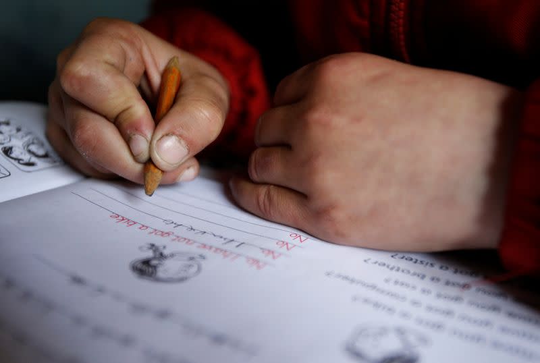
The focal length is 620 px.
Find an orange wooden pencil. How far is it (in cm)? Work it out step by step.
Location: (160, 112)
Edges: (147, 194), (174, 57)
Size in the image = sqrt((174 - 147)^2 + (194 - 57)^2) = 140 px
Physical size ≈ 5.0 cm
Depth = focal length * physical size / size in the image = 620 * 5.0 / 140 = 22.1 cm
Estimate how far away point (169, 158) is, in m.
0.21
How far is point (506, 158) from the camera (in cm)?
17.3
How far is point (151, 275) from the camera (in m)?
0.17
